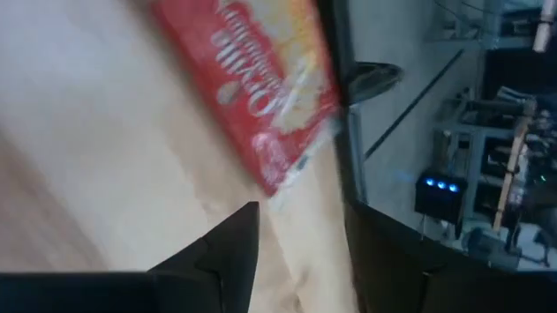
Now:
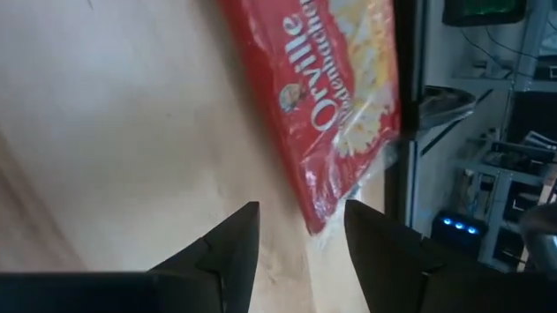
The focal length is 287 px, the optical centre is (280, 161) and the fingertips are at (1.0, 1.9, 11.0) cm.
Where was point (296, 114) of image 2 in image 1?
[235, 107]
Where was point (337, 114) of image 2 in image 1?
[272, 100]
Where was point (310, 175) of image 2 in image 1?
[256, 152]
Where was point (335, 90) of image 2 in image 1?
[268, 82]
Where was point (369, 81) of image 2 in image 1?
[298, 70]
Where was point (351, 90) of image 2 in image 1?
[283, 79]
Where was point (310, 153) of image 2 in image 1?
[252, 135]
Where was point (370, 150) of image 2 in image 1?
[311, 125]
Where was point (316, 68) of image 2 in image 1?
[247, 67]
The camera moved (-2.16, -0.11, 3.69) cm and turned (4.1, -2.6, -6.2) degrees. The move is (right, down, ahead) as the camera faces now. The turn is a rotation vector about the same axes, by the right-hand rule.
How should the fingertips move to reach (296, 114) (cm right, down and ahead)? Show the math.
In image 1: (235, 107)
Lens distortion: small
Without the rotation = (235, 107) rotated by (-4.1, 2.6, 6.2) degrees = (254, 124)
Shift in x = 254 − 296 = -42 px
Pixels from centre = 254 − 280 = -26 px
Depth = (focal length × move right − pixels from centre × move ahead) ÷ shift = (287 × (-2.16) − (-26) × 3.69) ÷ (-42) = (-619.92 − (-95.94)) ÷ (-42) = -523.98 ÷ (-42) = 12.5 cm
Right of the camera = (x − centre x) × depth ÷ focal length = (296 − 280) × 12.5 ÷ 287 = 0.7 cm
Down from the camera = (y − centre y) × depth ÷ focal length = (114 − 161) × 12.5 ÷ 287 = -2.0 cm
From the fingertips = (right, down, depth) − fingertips = (0.7, -2.0, 12.5) − (1.0, 1.9, 11.0) = (-0.3, -3.9, 1.5) cm
If I closed now, would that point be between the fingertips? no
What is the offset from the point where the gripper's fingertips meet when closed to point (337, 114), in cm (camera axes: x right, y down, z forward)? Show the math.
In image 1: (272, 100)
Lens distortion: small
Without the rotation = (272, 100) rotated by (-4.1, 2.6, 6.2) degrees = (290, 121)
Shift in x = 290 − 337 = -47 px
Pixels from centre = 290 − 280 = 10 px
Depth = (focal length × move right − pixels from centre × move ahead) ÷ shift = (287 × (-2.16) − 10 × 3.69) ÷ (-47) = (-619.92 − 36.9) ÷ (-47) = -656.82 ÷ (-47) = 14.0 cm
Right of the camera = (x − centre x) × depth ÷ focal length = (337 − 280) × 14.0 ÷ 287 = 2.8 cm
Down from the camera = (y − centre y) × depth ÷ focal length = (114 − 161) × 14.0 ÷ 287 = -2.3 cm
From the fingertips = (right, down, depth) − fingertips = (2.8, -2.3, 14.0) − (1.0, 1.9, 11.0) = (1.8, -4.2, 3.0) cm
If I closed now, would that point be between the fingertips? no
